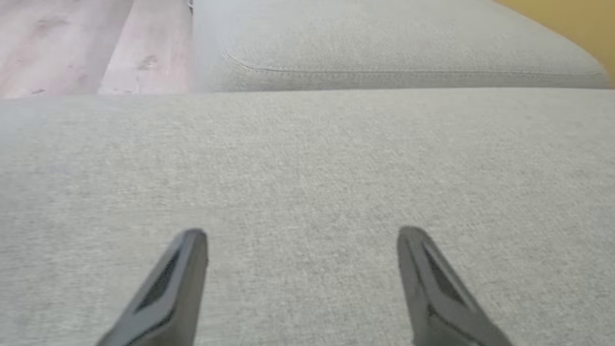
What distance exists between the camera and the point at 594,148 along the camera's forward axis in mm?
315

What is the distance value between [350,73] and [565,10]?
48.2cm

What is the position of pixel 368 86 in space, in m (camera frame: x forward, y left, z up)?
(0.584, -0.072, 0.103)

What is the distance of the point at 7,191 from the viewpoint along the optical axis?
224mm

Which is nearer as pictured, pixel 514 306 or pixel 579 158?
pixel 514 306

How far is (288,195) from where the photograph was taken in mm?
237

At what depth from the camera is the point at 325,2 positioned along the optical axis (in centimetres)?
71.6

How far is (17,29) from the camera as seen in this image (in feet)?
5.65

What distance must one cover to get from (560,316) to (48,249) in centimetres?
20.6

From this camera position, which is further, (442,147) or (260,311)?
(442,147)

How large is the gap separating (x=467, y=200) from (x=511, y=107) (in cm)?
16.2

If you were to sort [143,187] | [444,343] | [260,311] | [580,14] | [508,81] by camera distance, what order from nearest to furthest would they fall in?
[444,343]
[260,311]
[143,187]
[508,81]
[580,14]

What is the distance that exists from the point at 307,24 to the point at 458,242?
0.48 metres

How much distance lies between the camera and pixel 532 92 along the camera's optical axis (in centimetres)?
42.5

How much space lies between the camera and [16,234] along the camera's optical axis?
19.9 centimetres

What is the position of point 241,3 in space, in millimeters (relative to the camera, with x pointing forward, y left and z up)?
(736, 98, 253)

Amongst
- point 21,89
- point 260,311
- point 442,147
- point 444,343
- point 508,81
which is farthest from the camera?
point 21,89

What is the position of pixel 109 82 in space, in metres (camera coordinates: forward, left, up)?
(1.378, 0.563, 0.257)

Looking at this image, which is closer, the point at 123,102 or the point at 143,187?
the point at 143,187

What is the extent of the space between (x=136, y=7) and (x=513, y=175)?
2138 millimetres

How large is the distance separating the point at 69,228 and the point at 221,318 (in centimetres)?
8.5

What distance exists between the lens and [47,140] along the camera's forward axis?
272 mm

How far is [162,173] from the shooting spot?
0.25 meters
